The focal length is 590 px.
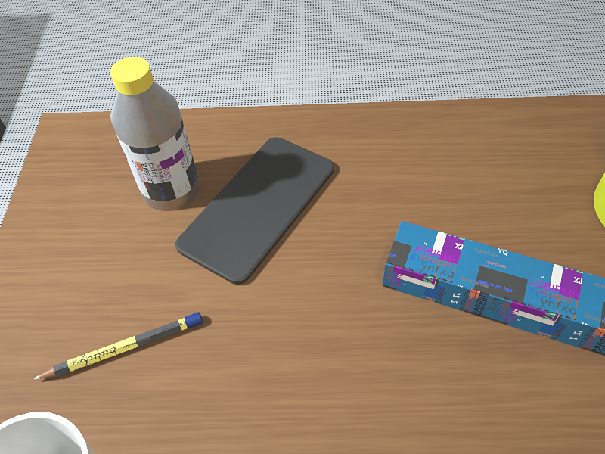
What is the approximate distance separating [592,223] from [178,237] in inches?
14.60

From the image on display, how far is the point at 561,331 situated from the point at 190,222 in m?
0.327

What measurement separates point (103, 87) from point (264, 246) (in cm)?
168.4

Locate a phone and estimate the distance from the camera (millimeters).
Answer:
(255, 209), 542 millimeters

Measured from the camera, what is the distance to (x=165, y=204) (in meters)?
0.548

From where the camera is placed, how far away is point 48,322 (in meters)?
0.491

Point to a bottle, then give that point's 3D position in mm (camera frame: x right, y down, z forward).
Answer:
(153,137), at (-121, -73, 479)

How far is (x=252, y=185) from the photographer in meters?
0.559

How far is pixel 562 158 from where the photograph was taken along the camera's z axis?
22.57 inches

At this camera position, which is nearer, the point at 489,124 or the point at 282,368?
the point at 282,368

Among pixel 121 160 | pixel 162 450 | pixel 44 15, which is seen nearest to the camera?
pixel 162 450

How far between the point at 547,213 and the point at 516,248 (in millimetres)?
51

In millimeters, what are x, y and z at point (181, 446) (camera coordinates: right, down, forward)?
(-88, 159, 427)

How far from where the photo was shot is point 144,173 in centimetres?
51.5

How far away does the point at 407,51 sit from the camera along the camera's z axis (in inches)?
80.26

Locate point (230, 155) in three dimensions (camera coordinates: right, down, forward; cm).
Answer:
(-7.3, -7.2, 59.4)

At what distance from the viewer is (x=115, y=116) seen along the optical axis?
478 millimetres

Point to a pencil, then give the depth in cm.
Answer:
(122,346), 46.5 cm

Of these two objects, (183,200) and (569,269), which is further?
(183,200)

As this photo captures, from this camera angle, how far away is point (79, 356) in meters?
0.462
